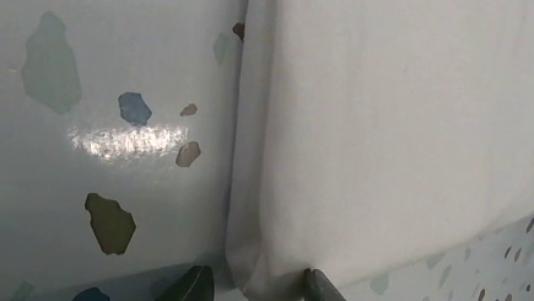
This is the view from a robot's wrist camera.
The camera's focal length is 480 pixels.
Input: Give the along-axis distance from the fingertip plane to the cloth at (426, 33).
[1] 19.3 cm
[2] 7.1 cm
[3] 4.3 cm
[4] 11.7 cm
Output: [2]
Input: Should the end effector go left or right so it's aligned with the cloth?
[1] left
[2] right
Output: [2]
